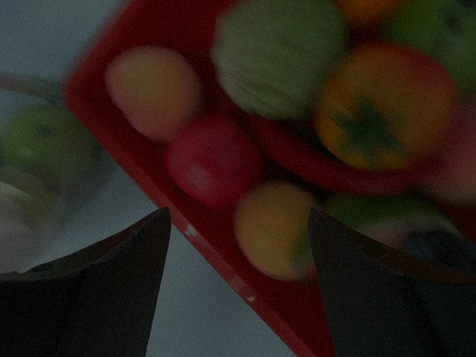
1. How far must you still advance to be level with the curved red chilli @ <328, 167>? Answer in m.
approximately 0.06 m
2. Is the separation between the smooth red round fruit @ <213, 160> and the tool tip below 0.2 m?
yes
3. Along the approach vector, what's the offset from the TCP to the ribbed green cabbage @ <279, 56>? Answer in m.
approximately 0.10 m
